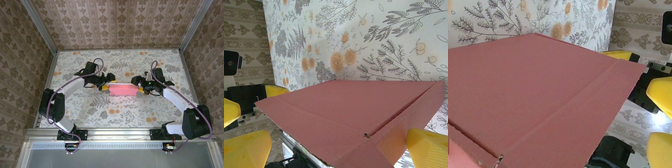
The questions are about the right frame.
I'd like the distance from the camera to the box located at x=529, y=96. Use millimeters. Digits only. 137
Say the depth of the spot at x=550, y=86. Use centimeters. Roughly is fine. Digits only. 15
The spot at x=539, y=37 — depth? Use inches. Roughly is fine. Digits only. 11
